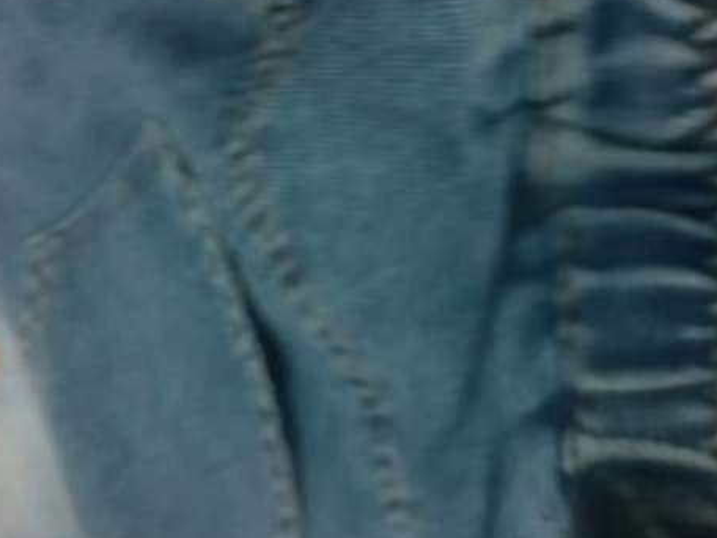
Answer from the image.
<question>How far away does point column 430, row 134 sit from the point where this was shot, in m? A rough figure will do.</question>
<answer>The depth is 0.14 meters.</answer>
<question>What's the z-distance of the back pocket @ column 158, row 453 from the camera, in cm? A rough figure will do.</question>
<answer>The back pocket @ column 158, row 453 sits about 25 centimeters away.</answer>
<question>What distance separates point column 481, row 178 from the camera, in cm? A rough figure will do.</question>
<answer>I'd estimate 14 centimeters.</answer>
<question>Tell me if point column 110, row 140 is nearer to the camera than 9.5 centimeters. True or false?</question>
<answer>False</answer>
